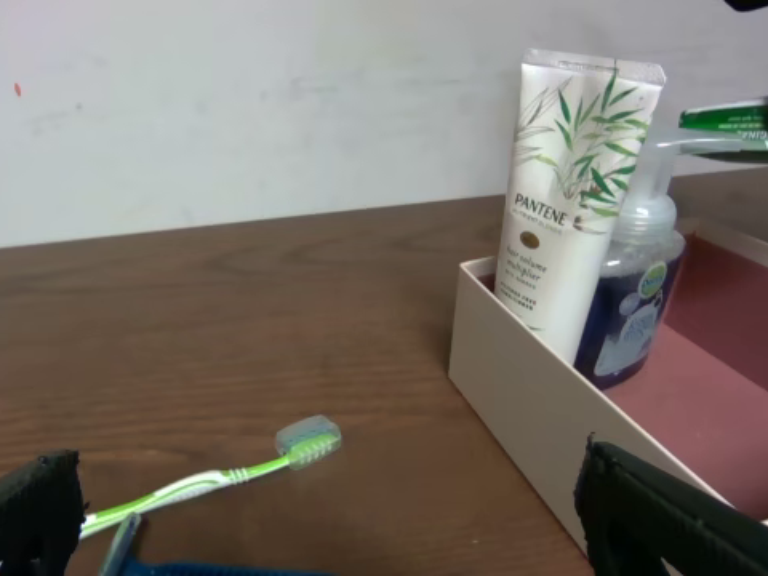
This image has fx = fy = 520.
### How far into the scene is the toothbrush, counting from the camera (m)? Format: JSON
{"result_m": 0.317}

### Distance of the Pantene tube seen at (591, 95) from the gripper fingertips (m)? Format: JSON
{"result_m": 0.233}

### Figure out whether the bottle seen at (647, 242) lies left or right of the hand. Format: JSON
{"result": "right"}

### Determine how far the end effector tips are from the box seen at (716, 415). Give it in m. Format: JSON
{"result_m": 0.344}

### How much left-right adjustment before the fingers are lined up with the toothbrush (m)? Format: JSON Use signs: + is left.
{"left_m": 0.006}

